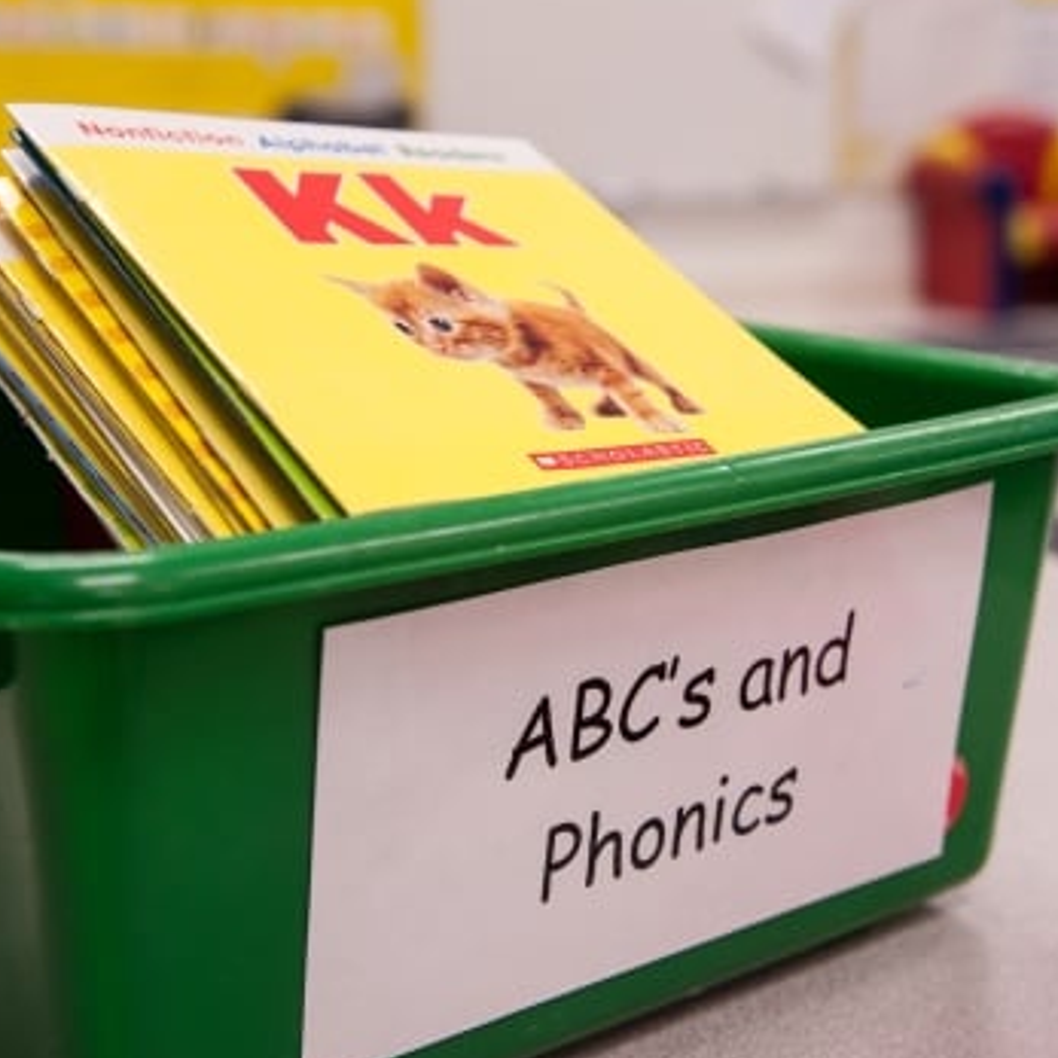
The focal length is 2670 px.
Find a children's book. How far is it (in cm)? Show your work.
Position in the image: (413, 306)
Edge pixels: (35, 178), (846, 434)
Size in pixels = sqrt((846 - 35)^2 + (434 - 178)^2) = 850 px
Actual size ≈ 18.1 cm
Distance = focal length * actual size / size in pixels = 2670 * 18.1 / 850 = 56.9 cm
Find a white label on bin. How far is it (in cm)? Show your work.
Position in the image: (623, 769)
Edge pixels: (312, 922), (977, 593)
Size in pixels = sqrt((977 - 312)^2 + (922 - 593)^2) = 742 px
Actual size ≈ 15.3 cm
Distance = focal length * actual size / size in pixels = 2670 * 15.3 / 742 = 55.1 cm
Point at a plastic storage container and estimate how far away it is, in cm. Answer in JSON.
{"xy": [327, 696], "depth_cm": 49.9}
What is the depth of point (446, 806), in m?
0.525
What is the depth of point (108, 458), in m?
0.536
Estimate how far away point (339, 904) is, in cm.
51.7
